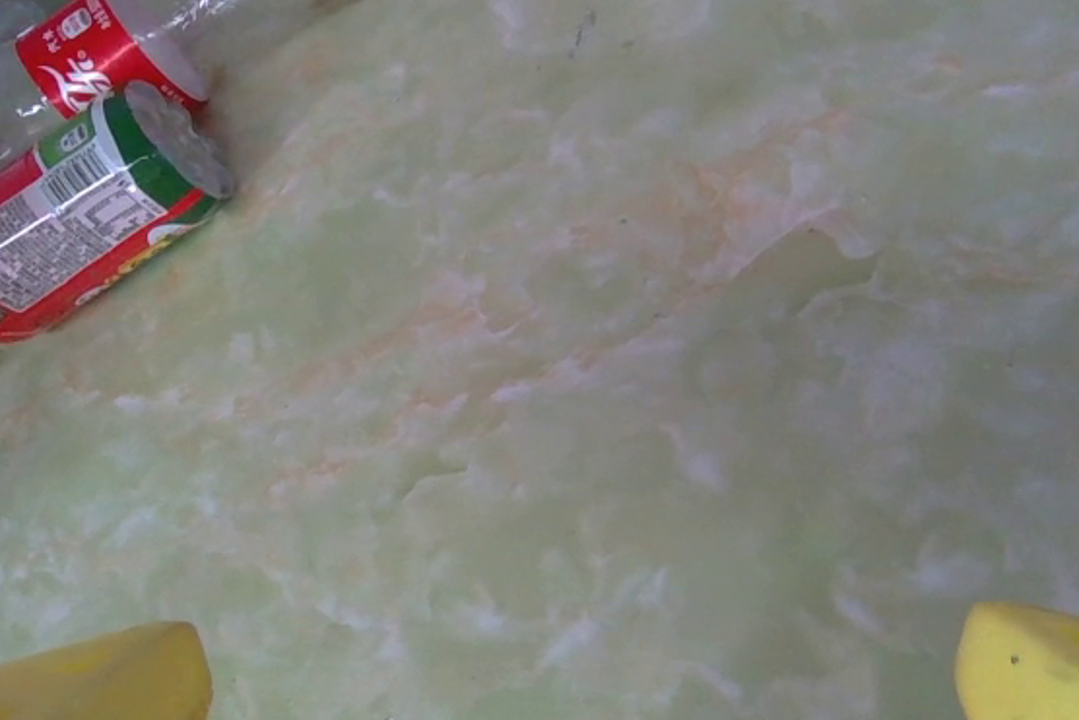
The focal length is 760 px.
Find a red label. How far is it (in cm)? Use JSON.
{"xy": [80, 53], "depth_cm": 31.7}
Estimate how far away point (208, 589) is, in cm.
28.8
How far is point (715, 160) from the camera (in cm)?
28.6
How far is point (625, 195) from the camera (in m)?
0.291
